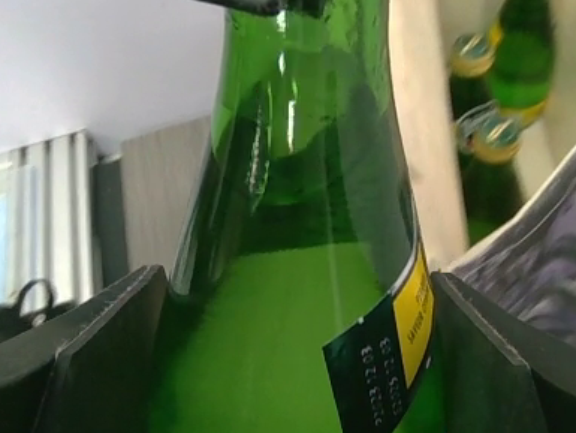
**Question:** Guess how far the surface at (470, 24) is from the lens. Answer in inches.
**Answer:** 20.5in

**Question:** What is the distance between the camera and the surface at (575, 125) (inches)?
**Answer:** 19.3in

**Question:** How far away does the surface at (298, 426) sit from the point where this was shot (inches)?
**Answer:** 4.0in

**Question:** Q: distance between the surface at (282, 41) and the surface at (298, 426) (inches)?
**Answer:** 2.6in

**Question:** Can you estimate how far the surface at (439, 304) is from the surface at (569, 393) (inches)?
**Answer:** 2.4in

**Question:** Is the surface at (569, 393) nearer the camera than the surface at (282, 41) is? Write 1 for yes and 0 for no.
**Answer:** 1

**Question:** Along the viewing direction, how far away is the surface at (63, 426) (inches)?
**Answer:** 3.3in

